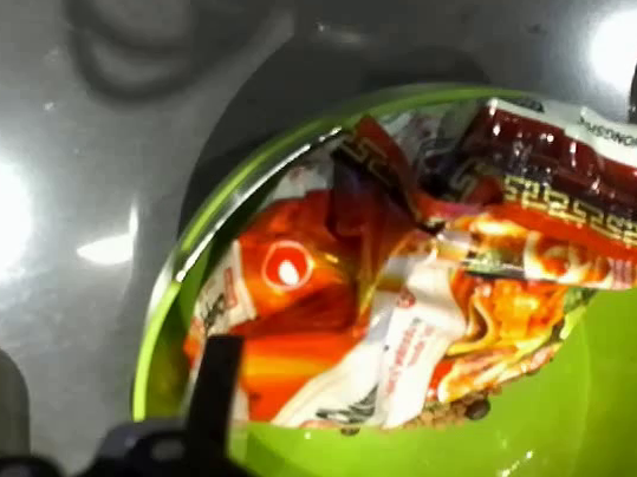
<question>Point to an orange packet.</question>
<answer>(298, 326)</answer>
